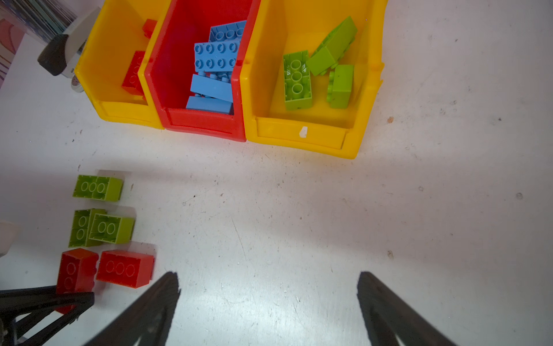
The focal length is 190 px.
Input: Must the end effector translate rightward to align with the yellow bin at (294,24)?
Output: Yes.
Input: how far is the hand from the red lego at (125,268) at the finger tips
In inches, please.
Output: ~9.1 in.
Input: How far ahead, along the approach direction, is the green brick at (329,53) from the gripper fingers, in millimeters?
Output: ~171 mm.
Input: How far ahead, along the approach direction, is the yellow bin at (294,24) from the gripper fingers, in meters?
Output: ~0.251 m.
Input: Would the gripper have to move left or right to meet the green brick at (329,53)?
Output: Right.
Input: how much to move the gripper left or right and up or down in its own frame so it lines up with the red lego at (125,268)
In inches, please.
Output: 6.7 in left, 4.6 in down.
